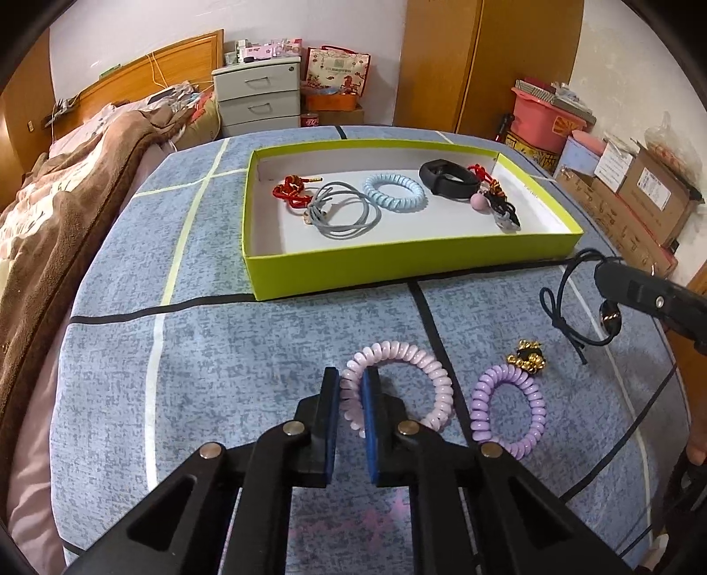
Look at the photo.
The range from the camera to the spot at pixel 165,189 is 22.7 cm.
Judging by eye, the spot at pixel 309,117 is 118.0 cm from the camera.
Between the spot at pixel 261,382 and the spot at pixel 462,102, the one lying at greater depth is the spot at pixel 462,102.
Behind the spot at pixel 260,291, at a greater camera distance, sits the spot at pixel 485,147, by 19.3 cm.
Relative to the camera, the spot at pixel 288,96 sits at a depth of 94.7 cm.
